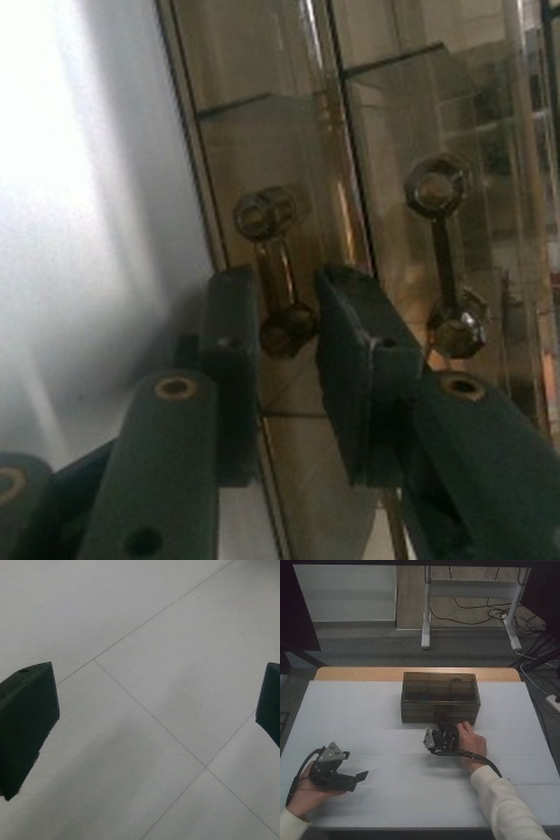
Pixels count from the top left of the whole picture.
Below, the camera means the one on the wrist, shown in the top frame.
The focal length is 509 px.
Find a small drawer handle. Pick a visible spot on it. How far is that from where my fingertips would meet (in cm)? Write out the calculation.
Where the fingertips would meet: at (281, 309), depth ~ 11.2 cm
Small drawer handle: at (276, 272), depth ~ 9.2 cm
Ahead = object depth - fingertip depth = 9.2 - 11.2 = -2.0 cm
Right of the fingertips ~ -0.3 cm
Down from the fingertips ~ -0.8 cm
Total distance = sqrt(ahead**2 + right**2 + down**2) = sqrt((-2.0)**2 + (-0.3)**2 + (-0.8)**2) = 2.2 cm
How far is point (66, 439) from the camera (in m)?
0.08
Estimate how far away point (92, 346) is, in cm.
8.5
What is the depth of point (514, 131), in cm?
8.3
